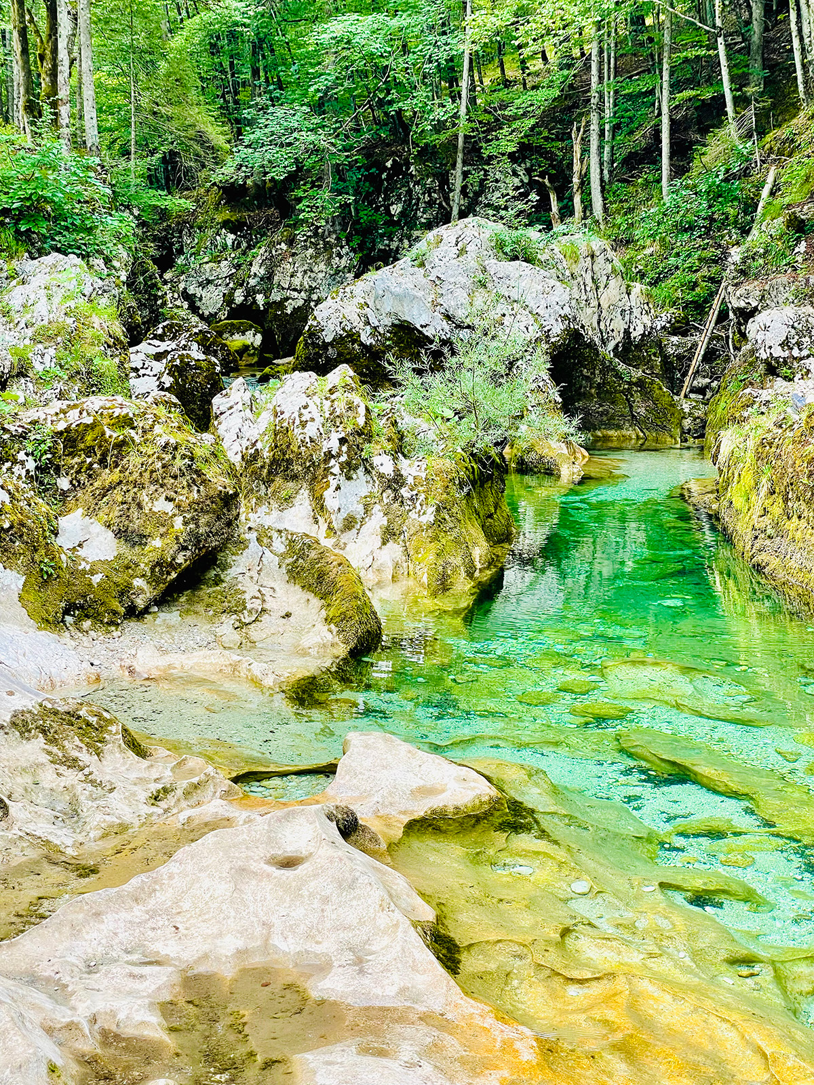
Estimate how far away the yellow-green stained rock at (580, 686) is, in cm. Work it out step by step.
Endpoints: (559, 683), (596, 688)
Real span ~ 33.7 cm
Span in pixels = sqrt((596 - 559)**2 + (688 - 683)**2) = 37 px
Focal length ~ 730 px
Depth = focal length * real span / span in pixels = 730 * 33.7 / 37 = 664.9 cm
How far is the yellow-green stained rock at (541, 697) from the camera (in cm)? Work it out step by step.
Endpoints: (516, 697), (560, 697)
Real span ~ 38.7 cm
Span in pixels = 560 - 516 = 44 px
Depth = focal length * real span / span in pixels = 730 * 38.7 / 44 = 642.1 cm
